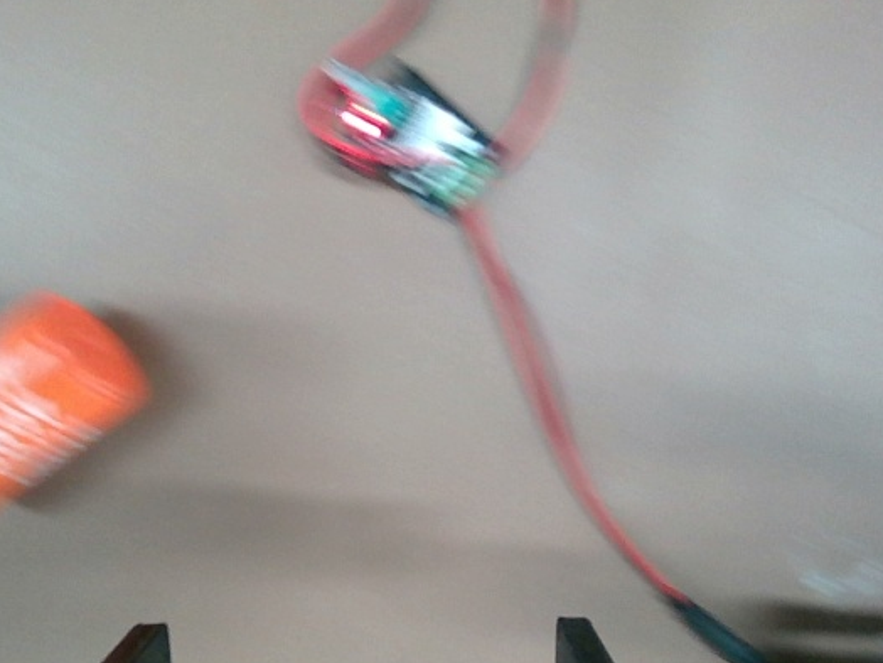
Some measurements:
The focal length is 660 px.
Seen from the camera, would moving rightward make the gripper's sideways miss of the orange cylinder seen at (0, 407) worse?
yes

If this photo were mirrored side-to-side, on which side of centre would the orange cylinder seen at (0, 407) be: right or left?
right

